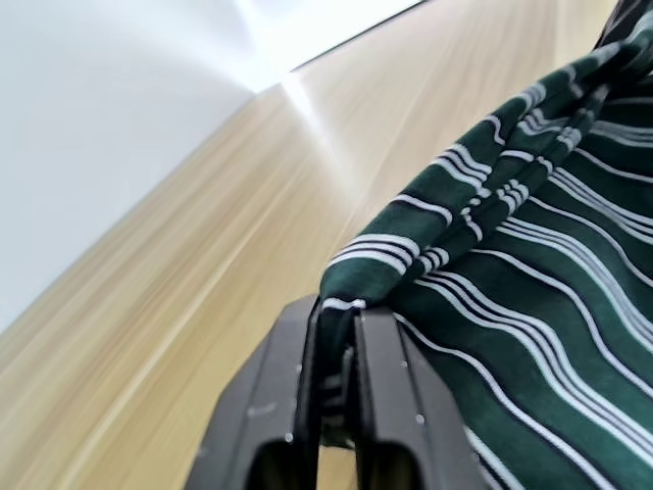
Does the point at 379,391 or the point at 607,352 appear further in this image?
the point at 607,352

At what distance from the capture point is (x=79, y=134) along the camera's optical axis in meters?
0.535

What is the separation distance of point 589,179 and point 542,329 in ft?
0.261

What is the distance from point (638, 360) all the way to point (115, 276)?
555 millimetres

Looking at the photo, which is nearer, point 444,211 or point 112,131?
point 444,211

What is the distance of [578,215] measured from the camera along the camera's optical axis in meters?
0.133

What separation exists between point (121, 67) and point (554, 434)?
2.551ft

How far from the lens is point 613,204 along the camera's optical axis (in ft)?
0.437

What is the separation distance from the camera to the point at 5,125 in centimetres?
46.6

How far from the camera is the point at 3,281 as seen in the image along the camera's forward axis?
1.604 ft

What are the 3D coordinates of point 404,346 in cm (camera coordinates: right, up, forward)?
(1.6, -1.8, 6.8)

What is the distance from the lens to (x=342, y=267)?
9.0 cm

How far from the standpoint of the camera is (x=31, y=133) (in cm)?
49.0

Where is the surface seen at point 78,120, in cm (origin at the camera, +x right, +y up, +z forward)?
(-43.7, 25.1, 53.1)

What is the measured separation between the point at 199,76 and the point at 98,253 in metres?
0.427

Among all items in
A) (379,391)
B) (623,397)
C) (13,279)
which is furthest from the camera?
(13,279)

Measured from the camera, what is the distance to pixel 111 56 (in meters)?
0.554

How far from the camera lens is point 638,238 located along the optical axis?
0.125m

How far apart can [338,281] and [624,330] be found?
0.108 m

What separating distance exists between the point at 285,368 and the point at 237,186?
0.434 meters

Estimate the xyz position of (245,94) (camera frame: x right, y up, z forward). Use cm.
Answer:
(-21.0, 41.8, 75.4)

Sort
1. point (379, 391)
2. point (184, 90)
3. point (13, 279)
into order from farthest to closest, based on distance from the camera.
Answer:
1. point (184, 90)
2. point (13, 279)
3. point (379, 391)

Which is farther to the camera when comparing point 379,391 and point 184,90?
point 184,90
